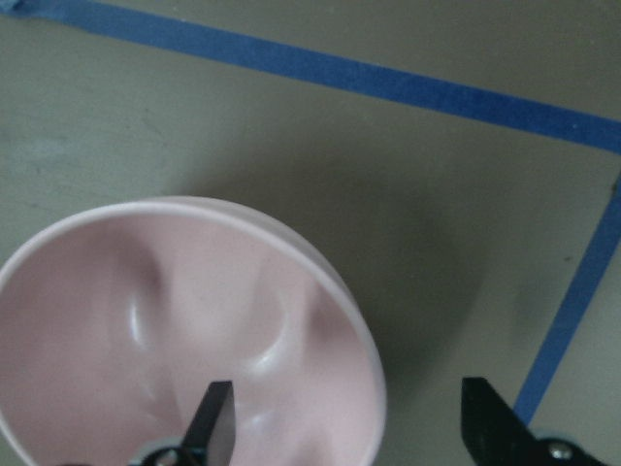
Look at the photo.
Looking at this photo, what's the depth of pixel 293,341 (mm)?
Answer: approx. 176 mm
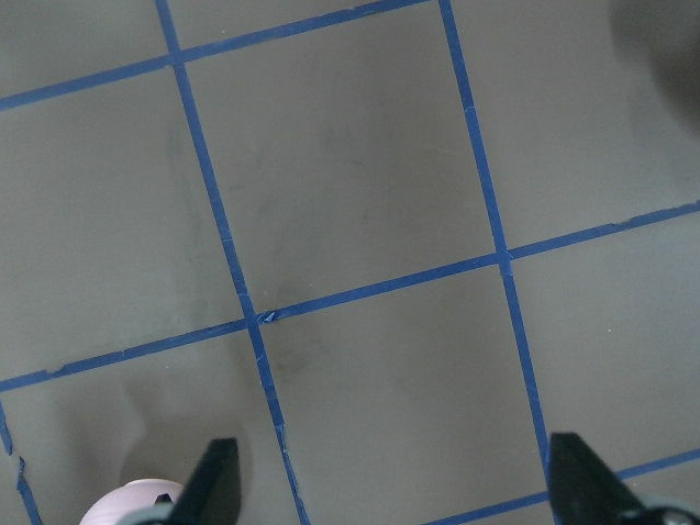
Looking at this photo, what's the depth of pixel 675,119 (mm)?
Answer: approx. 454 mm
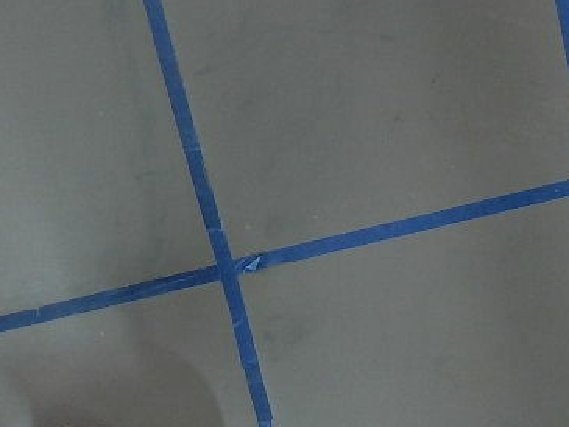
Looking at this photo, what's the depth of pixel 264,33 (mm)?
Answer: approx. 428 mm
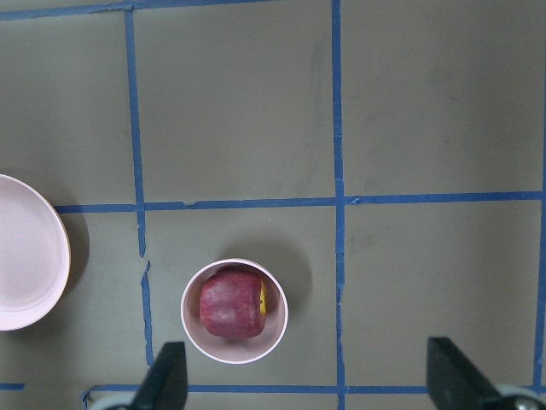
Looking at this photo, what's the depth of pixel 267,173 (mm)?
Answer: approx. 473 mm
